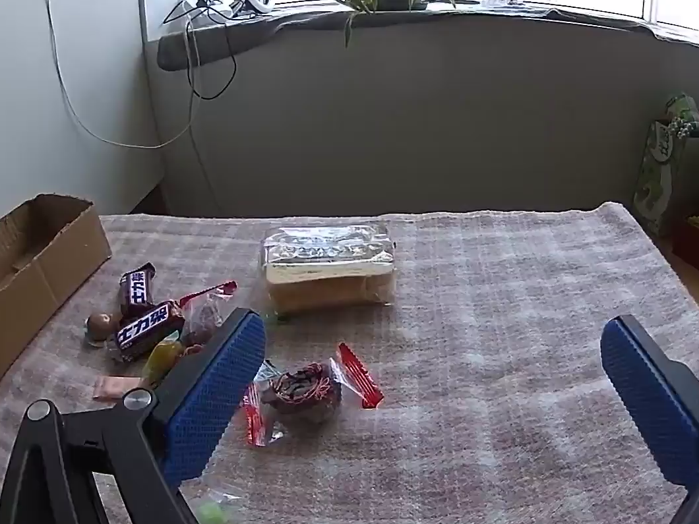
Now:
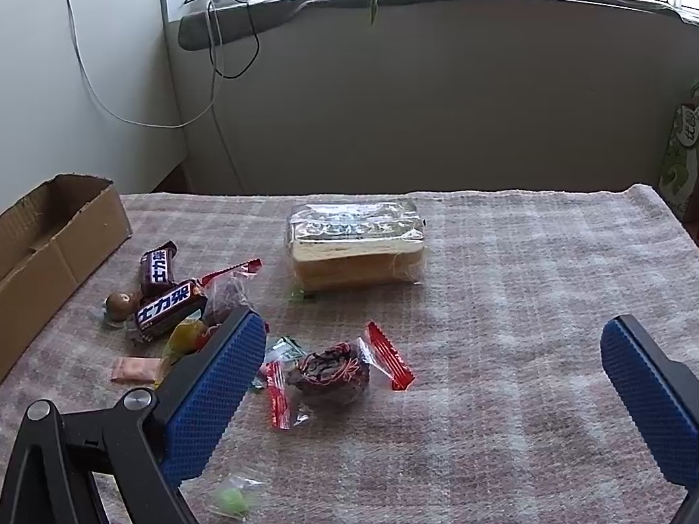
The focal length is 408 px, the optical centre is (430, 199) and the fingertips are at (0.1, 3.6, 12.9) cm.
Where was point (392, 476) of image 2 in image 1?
[365, 491]
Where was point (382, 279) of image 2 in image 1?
[354, 300]
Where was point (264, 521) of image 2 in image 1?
out of view
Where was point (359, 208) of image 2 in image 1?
[331, 231]
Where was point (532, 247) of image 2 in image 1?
[501, 267]
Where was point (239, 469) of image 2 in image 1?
[218, 485]
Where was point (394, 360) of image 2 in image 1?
[364, 379]
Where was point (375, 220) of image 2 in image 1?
[346, 243]
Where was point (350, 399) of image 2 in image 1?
[323, 417]
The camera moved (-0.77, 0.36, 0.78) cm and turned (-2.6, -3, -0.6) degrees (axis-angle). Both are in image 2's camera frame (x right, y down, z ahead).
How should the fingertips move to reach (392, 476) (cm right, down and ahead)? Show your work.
Same point in image 1: (365, 491)
Lens distortion: too large to triangulate
Depth by eye ≈ 17.8 cm
Right of the camera ≈ -2.0 cm
Down from the camera ≈ 14.7 cm
Offset = (right, down, depth) − fingertips = (-2.0, 14.7, 17.8) − (0.1, 3.6, 12.9) = (-2.1, 11.1, 4.9) cm
Would closing now pinch that exact spot? no
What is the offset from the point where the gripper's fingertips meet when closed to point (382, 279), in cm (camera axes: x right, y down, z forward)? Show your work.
Same point in image 1: (354, 300)
Lens distortion: small
With the camera's turn undone = (354, 300) rotated by (2.6, 3, 0.6) degrees = (376, 279)
Disparity in x = 376 − 382 = -6 px, too small to triangulate
Depth by eye ≈ 30.5 cm
Right of the camera = (x − centre x) × depth ÷ focal length = (382 − 430) × 30.5 ÷ 408 = -3.6 cm
Down from the camera = (y − centre y) × depth ÷ focal length = (279 − 199) × 30.5 ÷ 408 = 6.0 cm
Offset = (right, down, depth) − fingertips = (-3.6, 6.0, 30.5) − (0.1, 3.6, 12.9) = (-3.7, 2.4, 17.6) cm
Would closing now pinch that exact spot? no
